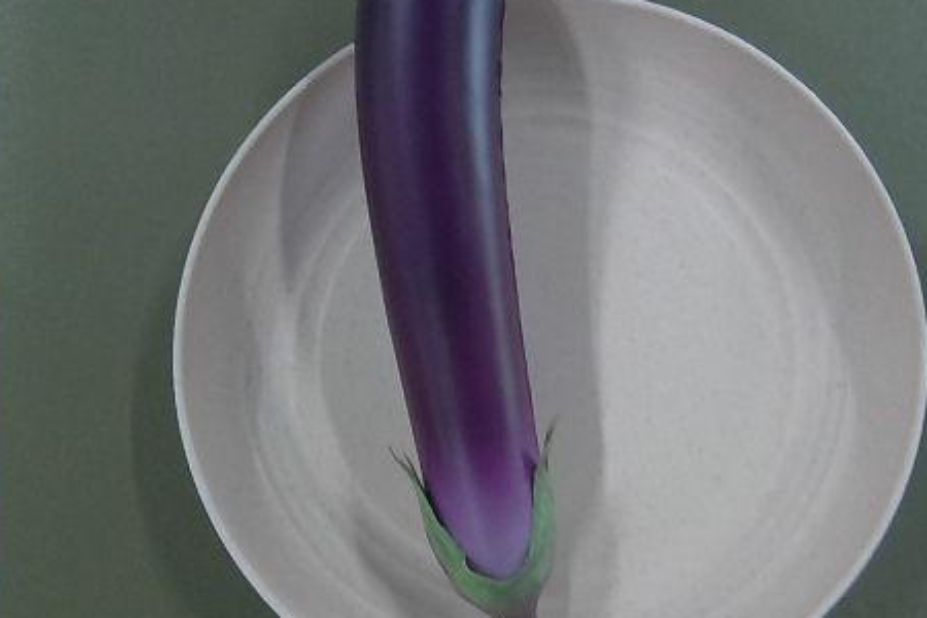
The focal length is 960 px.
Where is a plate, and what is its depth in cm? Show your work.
Location: (724, 297)
Edges: (195, 482), (910, 247)
Apparent size = sqrt((910 - 195)^2 + (482 - 247)^2) = 753 px
Actual size: about 22.8 cm
Distance from the camera = focal length * actual size / apparent size = 960 * 22.8 / 753 = 29.1 cm
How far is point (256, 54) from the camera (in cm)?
33.0
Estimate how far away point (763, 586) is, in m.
0.297
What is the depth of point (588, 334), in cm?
31.5
